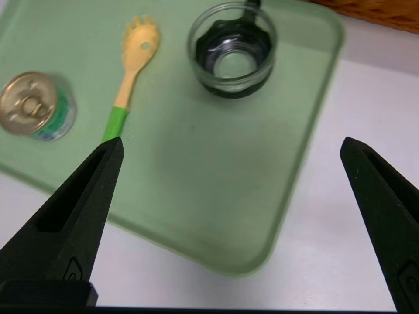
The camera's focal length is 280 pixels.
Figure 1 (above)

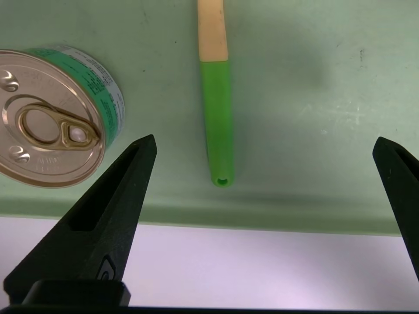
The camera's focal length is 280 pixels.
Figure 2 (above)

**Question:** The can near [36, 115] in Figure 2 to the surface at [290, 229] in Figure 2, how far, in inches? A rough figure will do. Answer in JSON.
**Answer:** {"answer_in": 6}

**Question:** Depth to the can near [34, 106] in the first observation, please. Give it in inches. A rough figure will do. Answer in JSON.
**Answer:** {"answer_in": 11}

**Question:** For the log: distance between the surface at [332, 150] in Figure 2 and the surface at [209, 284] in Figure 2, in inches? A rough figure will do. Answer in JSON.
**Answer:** {"answer_in": 6}

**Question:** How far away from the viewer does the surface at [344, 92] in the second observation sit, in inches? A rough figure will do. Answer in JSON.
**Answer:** {"answer_in": 6}

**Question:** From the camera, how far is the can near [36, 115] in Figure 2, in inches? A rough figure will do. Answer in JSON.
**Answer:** {"answer_in": 5}

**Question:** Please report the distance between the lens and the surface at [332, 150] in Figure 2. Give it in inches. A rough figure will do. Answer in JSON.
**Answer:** {"answer_in": 7}

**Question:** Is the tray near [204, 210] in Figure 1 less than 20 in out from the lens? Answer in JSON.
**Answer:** {"answer": true}

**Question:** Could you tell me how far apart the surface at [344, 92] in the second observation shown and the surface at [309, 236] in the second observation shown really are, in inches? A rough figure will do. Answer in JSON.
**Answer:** {"answer_in": 4}

